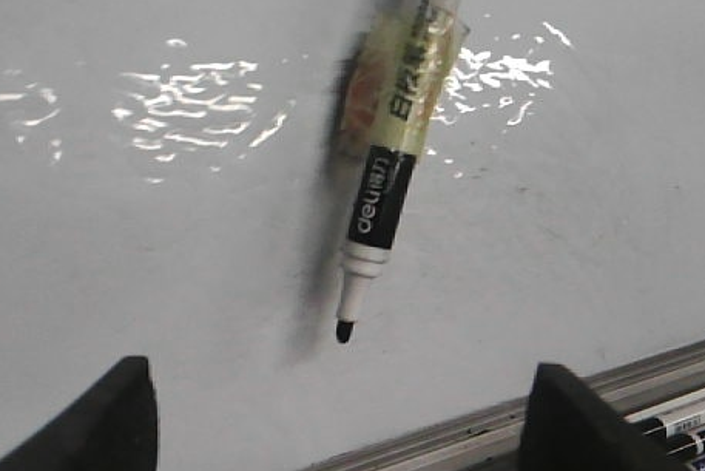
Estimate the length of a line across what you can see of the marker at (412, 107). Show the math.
Actual size ~ 1.4 cm
Edge pixels: (380, 100), (431, 112)
Apparent size = sqrt((431 - 380)**2 + (112 - 100)**2) = 52 px
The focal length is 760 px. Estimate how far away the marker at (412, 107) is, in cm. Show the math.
Distance from the camera = focal length * actual size / apparent size = 760 * 1.4 / 52 = 20.5 cm
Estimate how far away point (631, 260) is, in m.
0.292
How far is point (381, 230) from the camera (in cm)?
20.9
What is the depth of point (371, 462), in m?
0.261
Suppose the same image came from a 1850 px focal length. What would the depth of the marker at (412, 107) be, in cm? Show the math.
Distance from the camera = focal length * actual size / apparent size = 1850 * 1.4 / 52 = 49.8 cm
